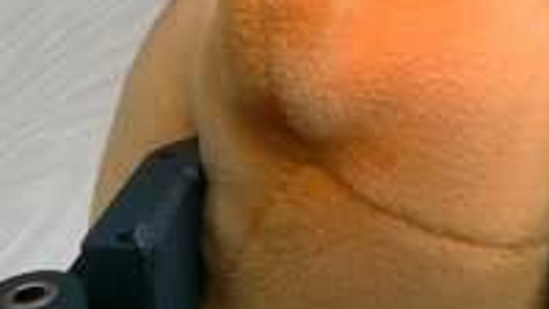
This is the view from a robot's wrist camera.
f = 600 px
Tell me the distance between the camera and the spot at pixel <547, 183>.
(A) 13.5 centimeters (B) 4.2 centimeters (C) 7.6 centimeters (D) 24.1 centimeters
C
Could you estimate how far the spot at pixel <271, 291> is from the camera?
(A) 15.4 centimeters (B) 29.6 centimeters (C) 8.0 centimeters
C
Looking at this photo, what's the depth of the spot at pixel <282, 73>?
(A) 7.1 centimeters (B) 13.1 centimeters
A
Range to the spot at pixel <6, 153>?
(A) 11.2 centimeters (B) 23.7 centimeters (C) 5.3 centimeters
B
